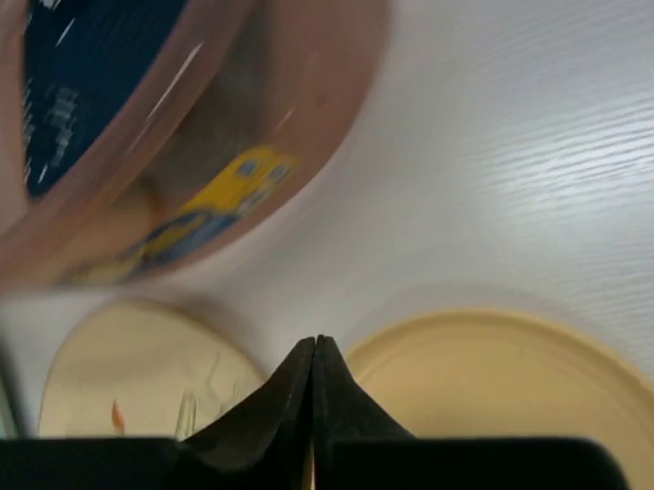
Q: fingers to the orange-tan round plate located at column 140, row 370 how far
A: 9.1 inches
